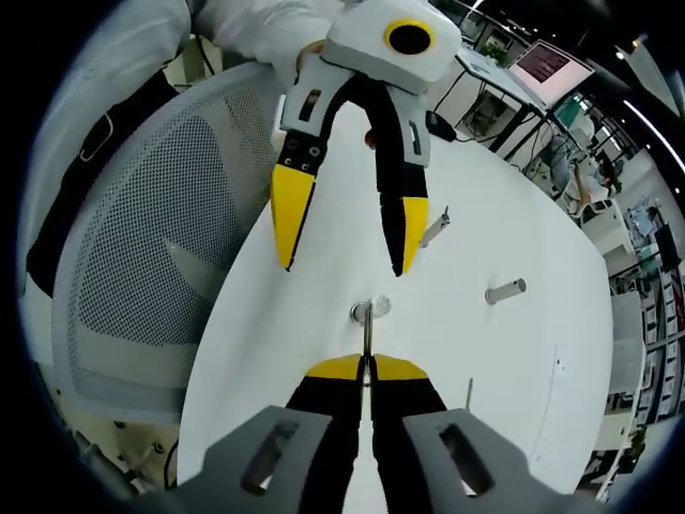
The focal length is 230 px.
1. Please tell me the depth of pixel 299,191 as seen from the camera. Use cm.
about 10.4 cm
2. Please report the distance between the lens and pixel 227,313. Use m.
about 0.208 m
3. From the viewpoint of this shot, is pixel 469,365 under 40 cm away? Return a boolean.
true
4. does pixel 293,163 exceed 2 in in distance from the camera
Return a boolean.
true
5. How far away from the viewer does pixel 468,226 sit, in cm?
about 33.5 cm
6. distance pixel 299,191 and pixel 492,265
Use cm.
about 32.9 cm
